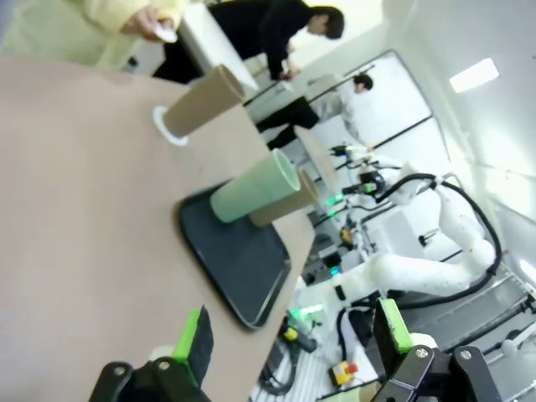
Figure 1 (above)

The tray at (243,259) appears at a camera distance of two feet.
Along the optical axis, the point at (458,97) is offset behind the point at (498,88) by three feet.
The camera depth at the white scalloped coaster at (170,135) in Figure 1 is two feet.
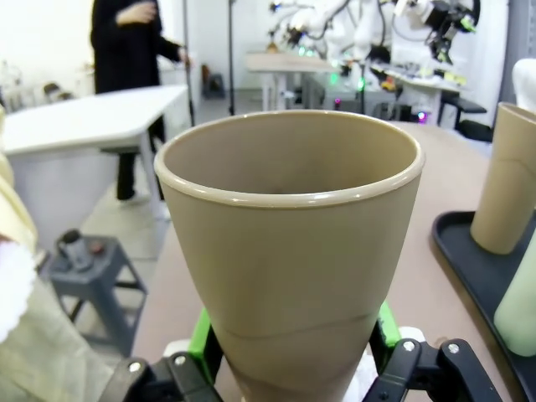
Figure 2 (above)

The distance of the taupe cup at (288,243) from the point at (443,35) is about two feet.
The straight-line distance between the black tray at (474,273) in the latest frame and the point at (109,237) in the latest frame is four feet.
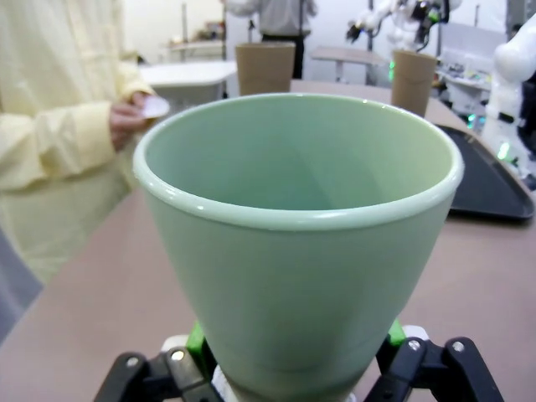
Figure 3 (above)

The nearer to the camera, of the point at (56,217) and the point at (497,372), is the point at (497,372).
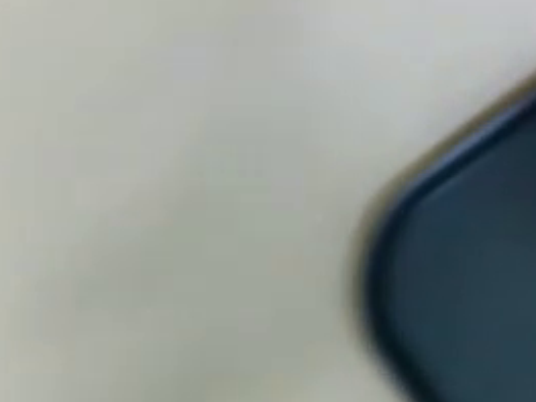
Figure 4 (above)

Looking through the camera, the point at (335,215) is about one foot away.
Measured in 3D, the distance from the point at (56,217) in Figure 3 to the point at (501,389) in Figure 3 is two feet.
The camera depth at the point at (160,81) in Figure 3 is four feet.
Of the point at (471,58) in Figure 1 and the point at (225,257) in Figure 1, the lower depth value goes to the point at (225,257) in Figure 1.
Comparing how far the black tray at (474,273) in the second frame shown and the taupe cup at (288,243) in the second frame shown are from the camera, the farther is the black tray.
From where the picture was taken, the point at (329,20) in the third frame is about ten feet away.
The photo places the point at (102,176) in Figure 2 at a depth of eight feet.
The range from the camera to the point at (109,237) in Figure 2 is three feet.
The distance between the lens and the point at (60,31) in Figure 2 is ten feet.
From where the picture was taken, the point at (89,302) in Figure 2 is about three feet away.
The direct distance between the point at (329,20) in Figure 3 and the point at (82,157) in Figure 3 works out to twelve feet.
